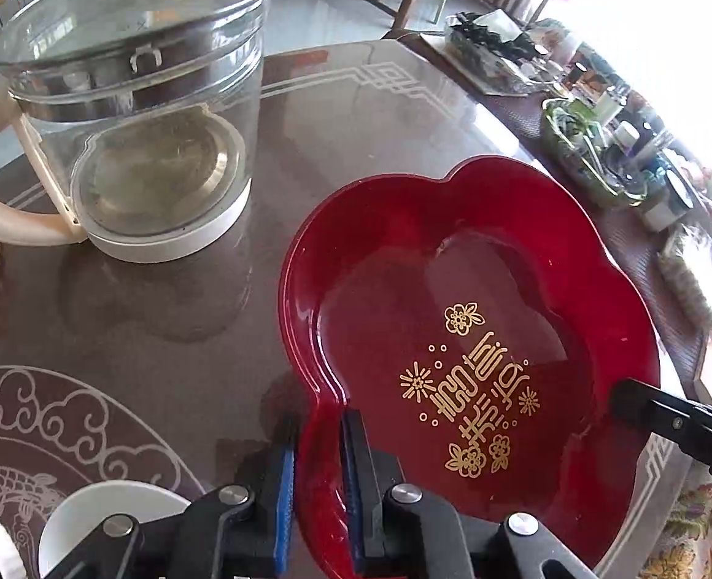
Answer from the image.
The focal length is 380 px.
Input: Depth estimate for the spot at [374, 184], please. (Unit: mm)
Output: about 144 millimetres
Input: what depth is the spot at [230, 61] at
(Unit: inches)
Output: about 5.8 inches
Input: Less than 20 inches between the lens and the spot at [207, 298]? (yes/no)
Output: yes
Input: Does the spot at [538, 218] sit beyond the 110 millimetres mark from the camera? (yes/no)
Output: yes
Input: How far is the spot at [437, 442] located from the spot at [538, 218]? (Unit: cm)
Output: about 11.1 centimetres
